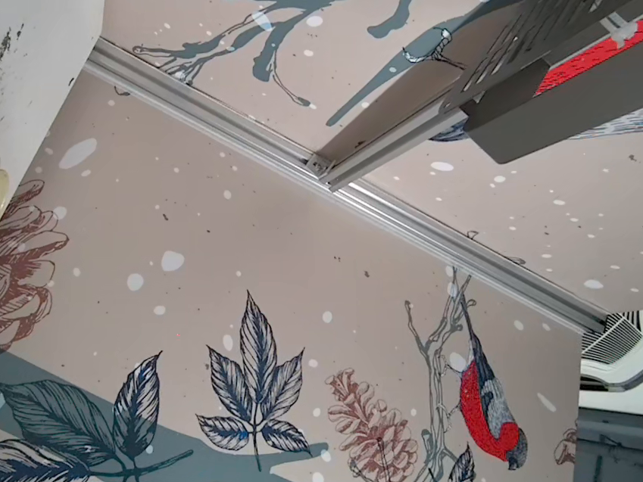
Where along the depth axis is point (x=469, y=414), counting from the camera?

34.7 inches

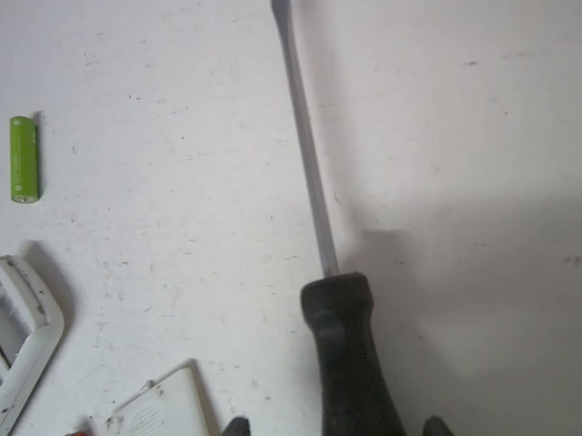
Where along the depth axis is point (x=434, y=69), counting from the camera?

4.4 inches

